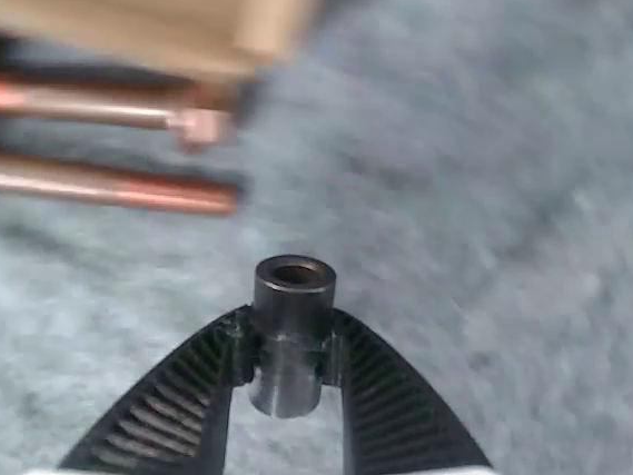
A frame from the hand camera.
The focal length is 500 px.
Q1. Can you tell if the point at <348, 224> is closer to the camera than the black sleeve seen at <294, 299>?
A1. No

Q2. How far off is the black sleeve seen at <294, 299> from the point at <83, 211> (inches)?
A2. 2.6 in

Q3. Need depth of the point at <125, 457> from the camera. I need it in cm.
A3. 7.9 cm

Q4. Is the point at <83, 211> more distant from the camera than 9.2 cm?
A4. Yes

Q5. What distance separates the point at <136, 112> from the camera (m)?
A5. 0.115 m

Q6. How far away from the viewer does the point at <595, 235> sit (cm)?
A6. 13.0 cm

